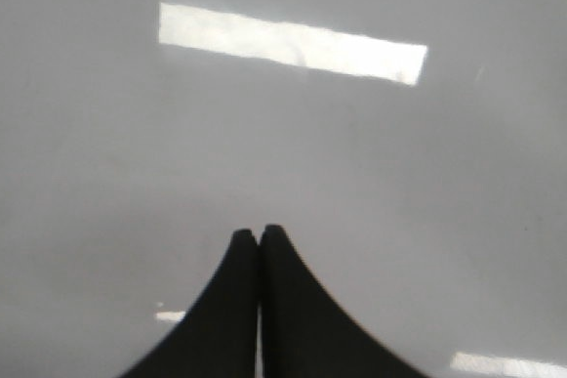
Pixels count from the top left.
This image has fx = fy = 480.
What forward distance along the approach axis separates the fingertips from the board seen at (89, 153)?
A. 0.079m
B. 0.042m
A.
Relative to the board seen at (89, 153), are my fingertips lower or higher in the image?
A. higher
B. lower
B.
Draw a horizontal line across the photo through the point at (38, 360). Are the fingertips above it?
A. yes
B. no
A.
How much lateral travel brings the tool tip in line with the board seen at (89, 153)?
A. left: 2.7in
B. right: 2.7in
A.
